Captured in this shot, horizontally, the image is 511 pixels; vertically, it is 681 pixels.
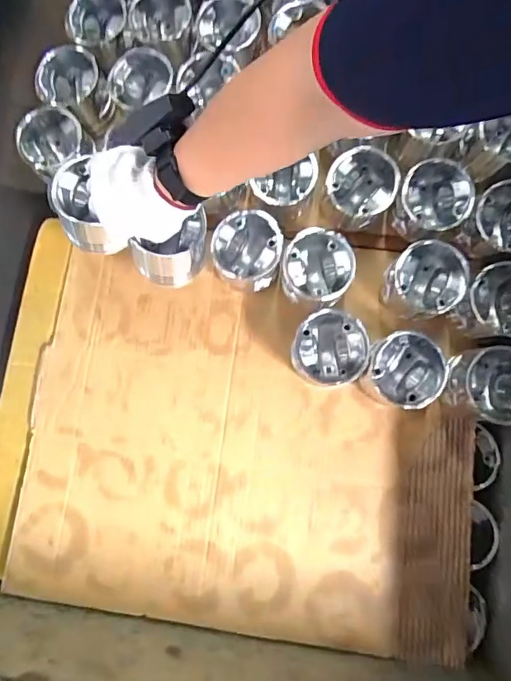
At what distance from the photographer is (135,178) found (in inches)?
19.18

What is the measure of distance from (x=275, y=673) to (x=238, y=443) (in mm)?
261

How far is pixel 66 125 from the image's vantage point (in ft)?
2.117

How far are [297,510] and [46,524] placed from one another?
13.28 inches

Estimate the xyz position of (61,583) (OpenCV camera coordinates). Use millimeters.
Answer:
(-255, 315, 635)

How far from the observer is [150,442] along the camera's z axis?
664 millimetres

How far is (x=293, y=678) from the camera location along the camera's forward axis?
1.858ft

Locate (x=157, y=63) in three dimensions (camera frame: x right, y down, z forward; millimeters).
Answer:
(-144, -406, 661)

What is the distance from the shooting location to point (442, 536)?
65.7 cm

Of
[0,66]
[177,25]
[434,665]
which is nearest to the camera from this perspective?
[434,665]

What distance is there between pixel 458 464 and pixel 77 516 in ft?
1.704

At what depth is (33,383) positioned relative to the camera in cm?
67.6

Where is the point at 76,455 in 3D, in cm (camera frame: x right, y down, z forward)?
(-24.9, 15.6, 66.0)

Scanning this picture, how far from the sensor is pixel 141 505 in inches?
25.69

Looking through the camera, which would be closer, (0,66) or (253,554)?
(253,554)

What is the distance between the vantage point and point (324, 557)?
2.112 feet

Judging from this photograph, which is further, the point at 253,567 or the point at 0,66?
the point at 0,66

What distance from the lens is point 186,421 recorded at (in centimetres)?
67.0

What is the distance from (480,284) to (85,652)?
0.639 metres

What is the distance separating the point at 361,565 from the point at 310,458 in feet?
0.484

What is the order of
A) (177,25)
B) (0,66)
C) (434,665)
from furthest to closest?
(0,66) → (177,25) → (434,665)

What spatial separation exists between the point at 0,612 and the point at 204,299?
0.468 metres

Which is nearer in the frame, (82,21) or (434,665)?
(434,665)
